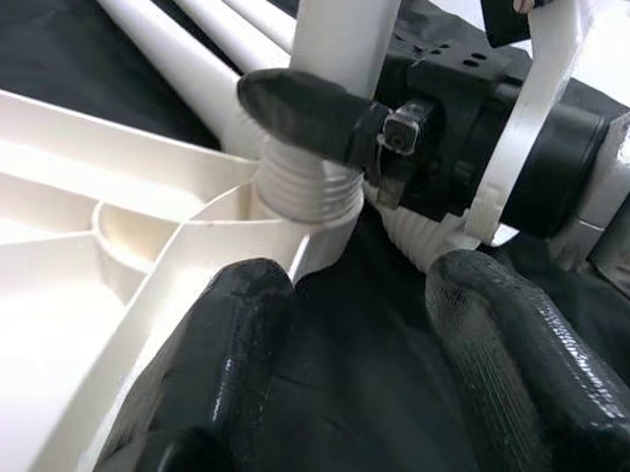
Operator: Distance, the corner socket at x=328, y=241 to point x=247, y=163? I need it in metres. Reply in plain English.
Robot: Roughly 0.057 metres in a straight line.
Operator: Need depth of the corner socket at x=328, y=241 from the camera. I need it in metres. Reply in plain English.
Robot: The camera is 0.232 metres from the corner socket at x=328, y=241.
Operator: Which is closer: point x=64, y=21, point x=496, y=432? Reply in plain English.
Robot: It looks like point x=496, y=432 is nearer.
